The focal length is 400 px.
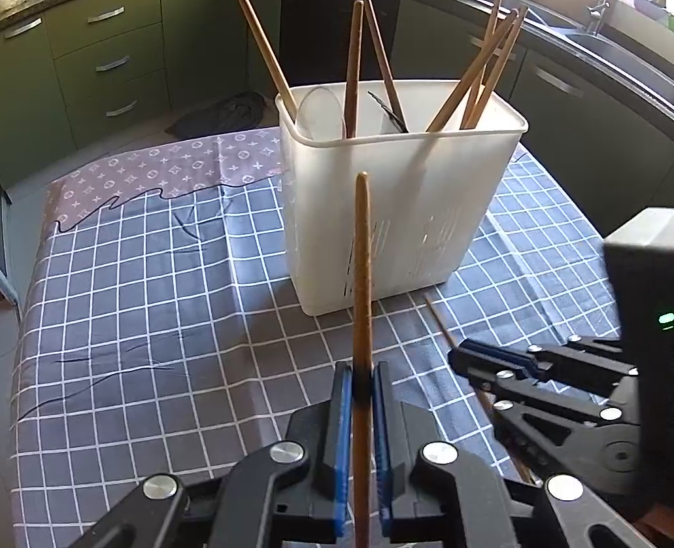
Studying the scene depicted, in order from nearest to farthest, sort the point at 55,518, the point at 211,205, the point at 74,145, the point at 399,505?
1. the point at 399,505
2. the point at 55,518
3. the point at 211,205
4. the point at 74,145

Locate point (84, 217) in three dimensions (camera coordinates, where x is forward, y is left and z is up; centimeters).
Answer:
(35.2, 26.0, 5.8)

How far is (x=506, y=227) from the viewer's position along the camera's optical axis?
38.4 cm

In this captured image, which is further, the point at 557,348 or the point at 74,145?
the point at 74,145

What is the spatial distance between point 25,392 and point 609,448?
368 millimetres

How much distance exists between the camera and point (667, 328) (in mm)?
92

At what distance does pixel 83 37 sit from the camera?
1096 mm

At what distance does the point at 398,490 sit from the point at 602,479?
90 mm

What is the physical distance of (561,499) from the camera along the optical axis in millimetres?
59

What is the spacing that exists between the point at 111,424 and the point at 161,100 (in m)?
1.70

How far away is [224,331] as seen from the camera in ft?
0.94

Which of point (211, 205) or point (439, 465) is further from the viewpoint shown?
point (211, 205)

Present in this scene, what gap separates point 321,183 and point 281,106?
0.05m

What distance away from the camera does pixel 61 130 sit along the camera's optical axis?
1301 millimetres

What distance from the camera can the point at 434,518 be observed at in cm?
6.5

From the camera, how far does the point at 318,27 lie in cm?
121.1

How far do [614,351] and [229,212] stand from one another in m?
0.33

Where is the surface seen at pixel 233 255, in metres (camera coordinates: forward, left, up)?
(0.333, 0.088, 0.016)

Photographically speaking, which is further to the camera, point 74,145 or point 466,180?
point 74,145

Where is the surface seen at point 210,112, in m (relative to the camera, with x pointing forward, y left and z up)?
(1.735, 0.607, 0.760)

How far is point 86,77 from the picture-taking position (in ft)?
4.03

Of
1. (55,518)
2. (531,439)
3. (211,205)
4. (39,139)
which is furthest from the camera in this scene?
(39,139)

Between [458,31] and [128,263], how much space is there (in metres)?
0.90
